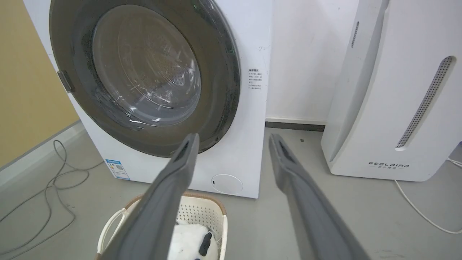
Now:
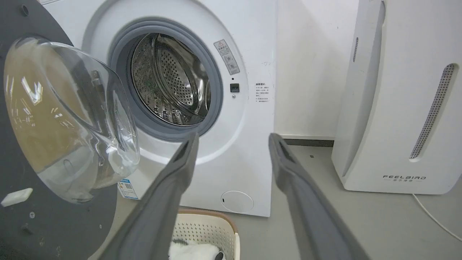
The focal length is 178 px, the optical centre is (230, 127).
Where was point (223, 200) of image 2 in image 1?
[213, 182]
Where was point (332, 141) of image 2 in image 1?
[323, 126]
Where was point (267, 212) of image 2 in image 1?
[255, 194]
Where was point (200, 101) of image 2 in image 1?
[191, 81]
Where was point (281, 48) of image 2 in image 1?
[278, 27]
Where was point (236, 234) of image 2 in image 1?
[224, 216]
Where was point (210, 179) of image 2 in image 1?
[201, 163]
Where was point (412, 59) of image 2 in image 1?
[411, 49]
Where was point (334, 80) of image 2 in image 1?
[331, 64]
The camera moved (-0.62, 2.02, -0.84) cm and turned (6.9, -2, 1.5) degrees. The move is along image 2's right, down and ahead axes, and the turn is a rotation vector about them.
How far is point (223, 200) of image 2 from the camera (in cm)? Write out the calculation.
In image 1: (213, 182)
Lens distortion: small
Without the rotation = (213, 182) rotated by (-6.9, 2, -1.5) degrees = (220, 207)
Disparity in y = 207 - 200 = 7 px, too small to triangulate
Estimated depth ≈ 61.3 cm
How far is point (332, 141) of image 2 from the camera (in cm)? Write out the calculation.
In image 1: (323, 126)
Lens distortion: small
Without the rotation = (323, 126) rotated by (-6.9, 2, -1.5) degrees = (332, 145)
Disparity in y = 145 - 141 = 4 px, too small to triangulate
Estimated depth ≈ 97.2 cm
